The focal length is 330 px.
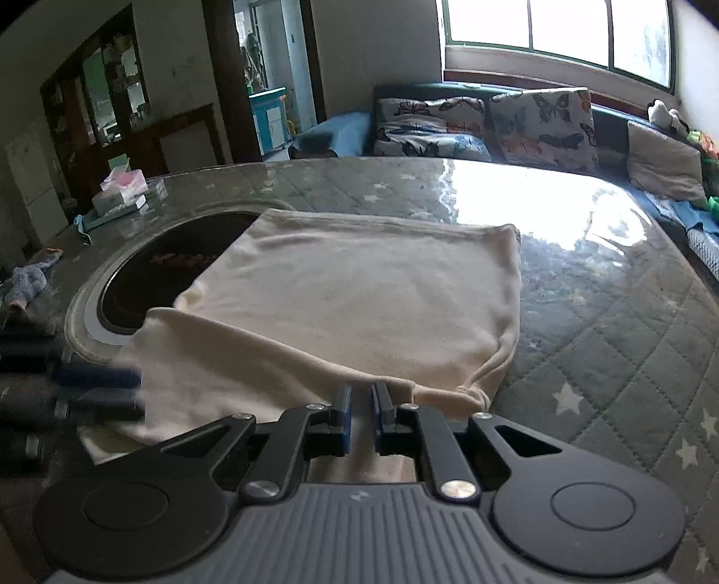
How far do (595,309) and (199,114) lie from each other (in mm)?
2756

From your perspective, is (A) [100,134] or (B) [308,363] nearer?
(B) [308,363]

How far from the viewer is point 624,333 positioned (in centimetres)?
19.8

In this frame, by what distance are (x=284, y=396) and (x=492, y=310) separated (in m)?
0.153

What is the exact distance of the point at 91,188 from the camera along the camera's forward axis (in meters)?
2.758

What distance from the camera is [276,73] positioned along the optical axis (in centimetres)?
335.8

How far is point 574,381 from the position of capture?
0.583ft

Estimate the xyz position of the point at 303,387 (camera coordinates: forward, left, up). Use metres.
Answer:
(0.181, 0.032, -0.043)

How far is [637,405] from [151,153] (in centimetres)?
310.1

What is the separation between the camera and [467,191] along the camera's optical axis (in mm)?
400

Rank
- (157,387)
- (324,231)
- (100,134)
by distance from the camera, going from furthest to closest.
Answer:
1. (100,134)
2. (324,231)
3. (157,387)

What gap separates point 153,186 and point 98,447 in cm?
62.8

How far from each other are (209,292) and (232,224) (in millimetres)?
152

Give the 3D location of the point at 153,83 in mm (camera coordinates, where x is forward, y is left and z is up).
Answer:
(1914, 1748, 1929)

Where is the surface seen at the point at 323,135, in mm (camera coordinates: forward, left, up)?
(1303, 161, 764)

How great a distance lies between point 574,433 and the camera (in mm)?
151

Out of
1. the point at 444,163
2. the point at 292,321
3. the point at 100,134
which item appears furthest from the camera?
the point at 100,134

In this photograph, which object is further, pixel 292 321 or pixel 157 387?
pixel 292 321

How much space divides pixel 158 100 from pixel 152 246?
274.8cm

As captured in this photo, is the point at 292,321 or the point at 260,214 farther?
the point at 260,214

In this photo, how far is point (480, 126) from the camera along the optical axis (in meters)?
1.544

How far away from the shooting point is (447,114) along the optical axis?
1541 mm

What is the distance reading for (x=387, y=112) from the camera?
1635 millimetres
